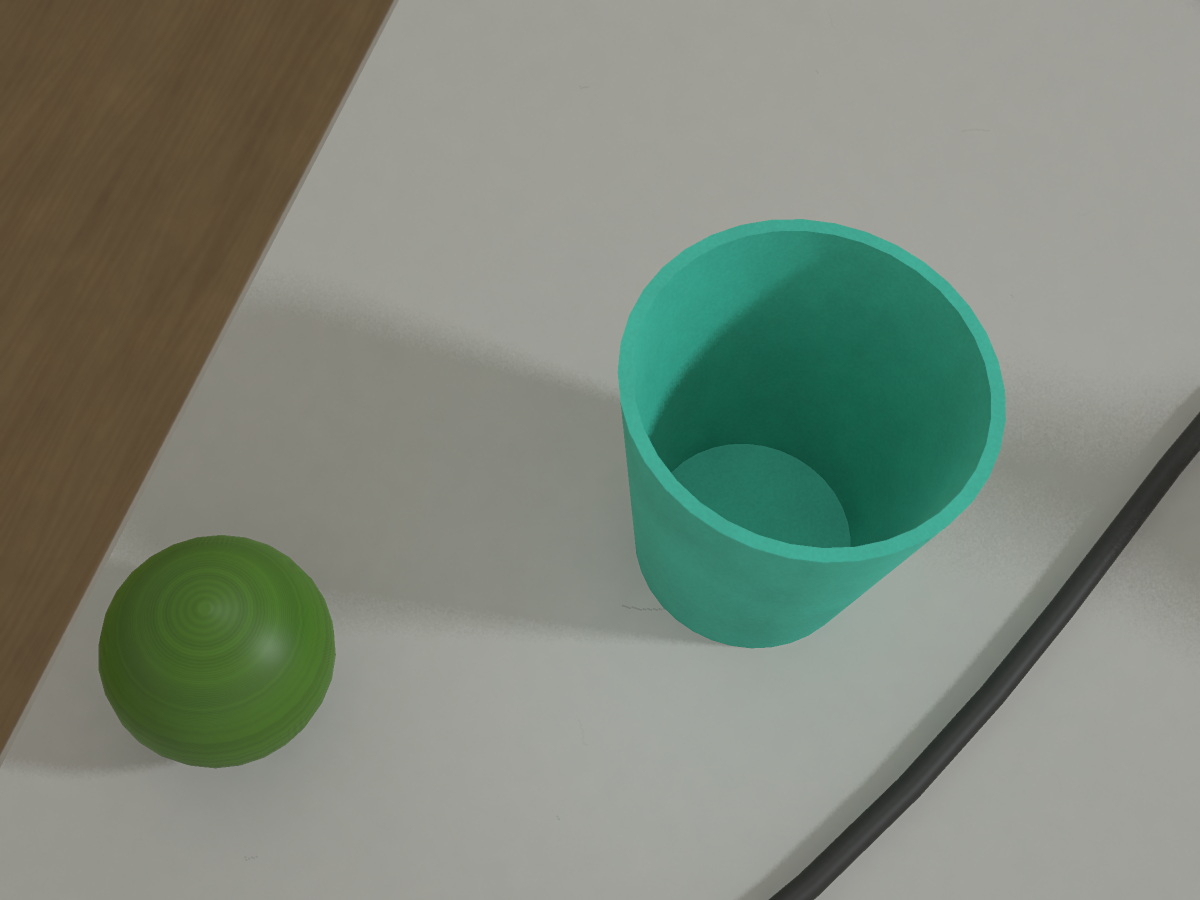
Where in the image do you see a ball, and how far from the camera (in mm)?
(216,651), 330 mm

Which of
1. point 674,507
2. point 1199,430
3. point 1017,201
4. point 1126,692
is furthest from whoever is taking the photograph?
point 1017,201

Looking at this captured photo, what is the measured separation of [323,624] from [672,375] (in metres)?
0.095

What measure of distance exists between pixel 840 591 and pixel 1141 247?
17.2 cm

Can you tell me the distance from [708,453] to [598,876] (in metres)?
0.107

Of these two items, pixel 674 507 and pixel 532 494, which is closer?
pixel 674 507

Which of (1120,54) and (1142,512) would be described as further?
(1120,54)

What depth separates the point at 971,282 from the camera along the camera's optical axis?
1.459 feet

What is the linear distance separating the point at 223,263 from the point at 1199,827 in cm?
123.3

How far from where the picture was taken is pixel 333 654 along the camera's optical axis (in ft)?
1.161

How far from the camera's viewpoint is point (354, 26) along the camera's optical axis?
63.97 inches

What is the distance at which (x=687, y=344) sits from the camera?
0.368 metres

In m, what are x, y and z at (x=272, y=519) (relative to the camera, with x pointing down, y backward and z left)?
(0.017, -0.396, 0.078)

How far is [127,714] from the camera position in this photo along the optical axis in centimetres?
33.8

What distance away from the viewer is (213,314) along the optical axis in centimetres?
146.4

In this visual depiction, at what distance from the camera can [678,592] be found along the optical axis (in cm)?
37.1

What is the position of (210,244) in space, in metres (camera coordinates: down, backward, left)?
(-0.186, -1.496, 0.353)

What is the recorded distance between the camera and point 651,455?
0.322 meters
